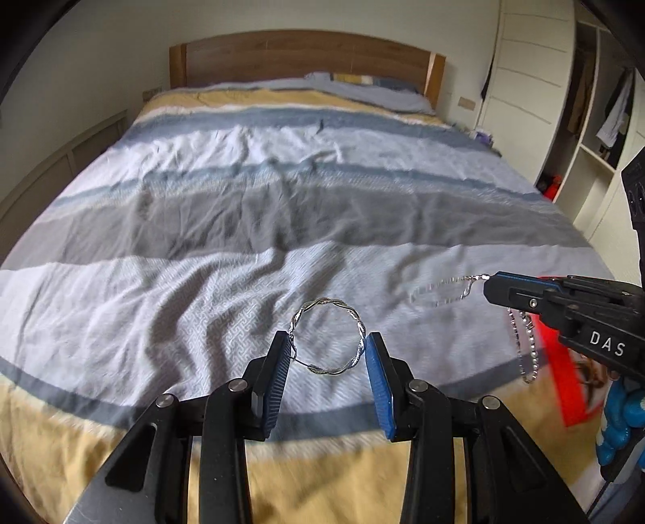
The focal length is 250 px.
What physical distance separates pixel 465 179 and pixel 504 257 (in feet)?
0.980

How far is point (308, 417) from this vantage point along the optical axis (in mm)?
162

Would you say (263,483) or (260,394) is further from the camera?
(263,483)

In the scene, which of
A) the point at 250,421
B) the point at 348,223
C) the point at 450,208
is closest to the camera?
the point at 250,421

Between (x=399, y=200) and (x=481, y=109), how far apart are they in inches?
77.74

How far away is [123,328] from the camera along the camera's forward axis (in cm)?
17.7

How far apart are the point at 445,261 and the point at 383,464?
25.1cm

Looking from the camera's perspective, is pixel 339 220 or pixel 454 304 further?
pixel 339 220

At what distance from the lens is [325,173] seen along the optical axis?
17.03 inches

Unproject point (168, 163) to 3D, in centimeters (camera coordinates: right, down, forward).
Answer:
(-36.2, -25.3, 43.7)

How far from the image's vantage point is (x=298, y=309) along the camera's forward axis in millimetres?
223

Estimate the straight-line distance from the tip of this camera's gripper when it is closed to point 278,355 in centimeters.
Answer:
3.9

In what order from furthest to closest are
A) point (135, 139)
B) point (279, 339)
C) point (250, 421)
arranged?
1. point (135, 139)
2. point (279, 339)
3. point (250, 421)

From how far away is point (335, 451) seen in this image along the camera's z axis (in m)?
0.145

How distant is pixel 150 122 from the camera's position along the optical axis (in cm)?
73.4

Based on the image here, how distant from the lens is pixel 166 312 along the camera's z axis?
0.194m

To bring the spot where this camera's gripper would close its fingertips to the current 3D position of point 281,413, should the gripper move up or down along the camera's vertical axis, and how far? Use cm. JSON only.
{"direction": "down", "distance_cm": 6.8}

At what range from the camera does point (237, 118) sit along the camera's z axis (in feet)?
2.441

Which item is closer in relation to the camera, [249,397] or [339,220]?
[249,397]

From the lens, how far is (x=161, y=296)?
0.203 metres

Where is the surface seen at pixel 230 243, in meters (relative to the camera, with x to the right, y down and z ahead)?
(-0.119, -0.038, 0.285)

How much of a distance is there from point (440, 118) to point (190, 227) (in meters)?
1.995

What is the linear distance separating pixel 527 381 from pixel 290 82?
147.5 centimetres

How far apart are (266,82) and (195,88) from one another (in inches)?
16.31

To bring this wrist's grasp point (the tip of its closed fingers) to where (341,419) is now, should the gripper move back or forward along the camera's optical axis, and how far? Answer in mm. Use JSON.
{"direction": "forward", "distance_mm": 32}

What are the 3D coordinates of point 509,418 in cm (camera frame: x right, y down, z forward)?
(5.7, 4.5, 5.3)

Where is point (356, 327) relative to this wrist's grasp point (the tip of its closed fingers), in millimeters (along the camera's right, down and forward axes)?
(26, 12, 89)
